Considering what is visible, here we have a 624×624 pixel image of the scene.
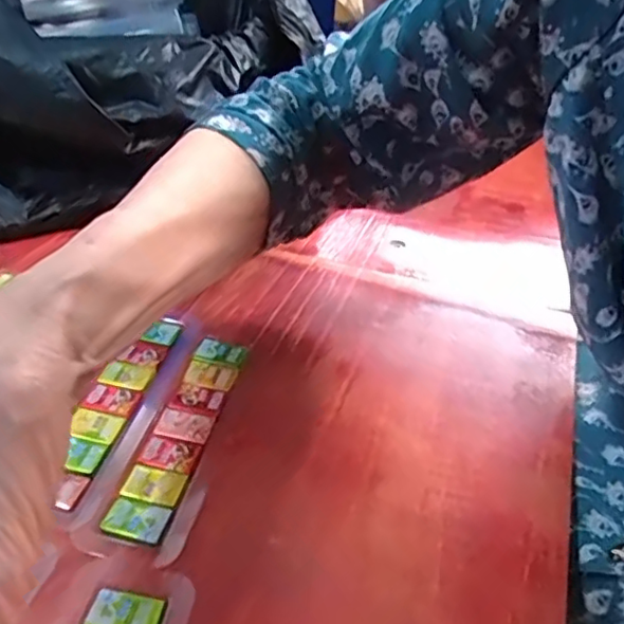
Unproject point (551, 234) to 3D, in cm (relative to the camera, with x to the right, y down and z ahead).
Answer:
(18.3, -5.9, 48.7)

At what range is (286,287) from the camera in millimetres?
397

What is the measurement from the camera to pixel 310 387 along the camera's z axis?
1.086 ft

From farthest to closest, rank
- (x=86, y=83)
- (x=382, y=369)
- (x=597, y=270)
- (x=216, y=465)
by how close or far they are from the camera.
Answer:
1. (x=86, y=83)
2. (x=382, y=369)
3. (x=216, y=465)
4. (x=597, y=270)

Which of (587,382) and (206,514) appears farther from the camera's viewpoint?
(587,382)

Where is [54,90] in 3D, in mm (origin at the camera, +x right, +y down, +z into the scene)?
(-151, -130, 374)

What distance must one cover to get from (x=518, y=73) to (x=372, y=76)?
6.1 cm

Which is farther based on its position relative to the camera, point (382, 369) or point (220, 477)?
point (382, 369)

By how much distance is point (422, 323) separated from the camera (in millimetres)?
376

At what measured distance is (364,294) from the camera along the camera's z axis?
39.2cm

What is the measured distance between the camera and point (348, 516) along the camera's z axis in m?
0.274

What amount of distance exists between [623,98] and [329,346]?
0.618ft

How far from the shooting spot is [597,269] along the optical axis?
257 millimetres

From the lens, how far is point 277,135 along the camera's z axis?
11.35 inches

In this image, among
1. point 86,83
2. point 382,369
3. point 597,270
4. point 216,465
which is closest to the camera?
point 597,270

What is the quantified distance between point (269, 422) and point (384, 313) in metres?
0.109

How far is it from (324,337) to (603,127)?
0.589 feet

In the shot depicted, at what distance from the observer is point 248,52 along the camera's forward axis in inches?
17.21

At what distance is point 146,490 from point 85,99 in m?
0.233

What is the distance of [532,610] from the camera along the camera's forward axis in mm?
245

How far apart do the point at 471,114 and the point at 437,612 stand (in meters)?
0.200

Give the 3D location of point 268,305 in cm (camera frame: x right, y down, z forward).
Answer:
(-2.6, -0.4, 38.2)

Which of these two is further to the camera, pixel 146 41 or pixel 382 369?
pixel 146 41
